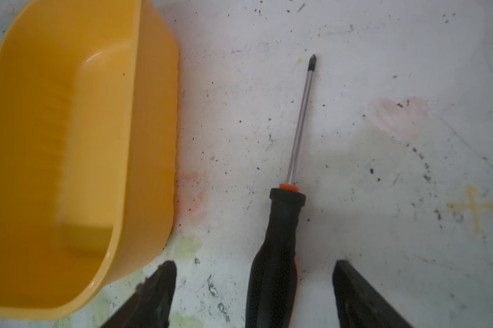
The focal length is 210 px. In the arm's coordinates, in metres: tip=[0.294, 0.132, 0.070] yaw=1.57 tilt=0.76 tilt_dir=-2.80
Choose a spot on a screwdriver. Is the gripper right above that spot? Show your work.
Screwdriver: pixel (280, 246)
Spot straight below the gripper: (270, 252)
Offset right in the picture ≈ 0.006 m
Offset up in the picture ≈ 0.003 m
Picture right, in the arm's axes = (cos(yaw), sin(yaw)) = (cos(1.57), sin(1.57)) = (0.001, 1.000)
Picture up, in the arm's axes = (-sin(yaw), cos(yaw)) = (-1.000, 0.001)
Move = offset right · picture right + offset up · picture up = 0.006 · (0.001, 1.000) + 0.003 · (-1.000, 0.001) = (-0.003, 0.006) m
Target = tip + move = (0.294, 0.132) + (-0.003, 0.006) = (0.291, 0.138) m
Distance to move = √((-0.003)² + 0.006²) = 0.007 m
Lined up (within 0.02 m)? 0.007 < 0.02, so yes
